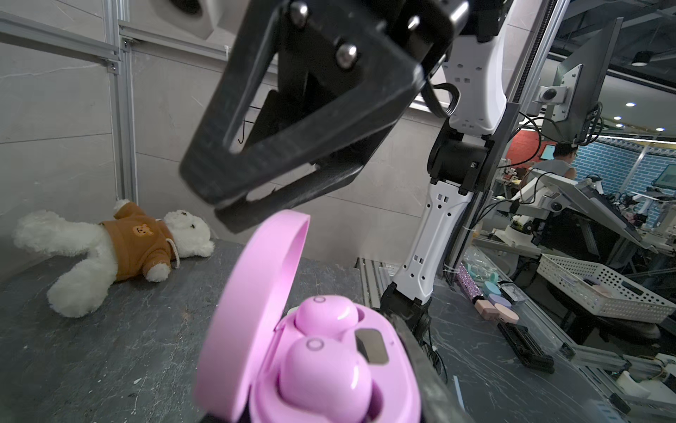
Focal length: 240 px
Do you think pixel (x=324, y=16) or pixel (x=152, y=368) is closer to the camera?
A. pixel (x=324, y=16)
B. pixel (x=152, y=368)
Answer:
A
What's the depth to pixel (x=198, y=281)?
A. 54.4cm
B. 86.1cm
Answer:
A
depth of pixel (x=106, y=265)
A. 89.6cm
B. 44.8cm
C. 358.9cm
D. 179.3cm
Answer:
B
Depth estimate for pixel (x=480, y=334), please.
A. 58.8cm
B. 125.4cm
Answer:
A
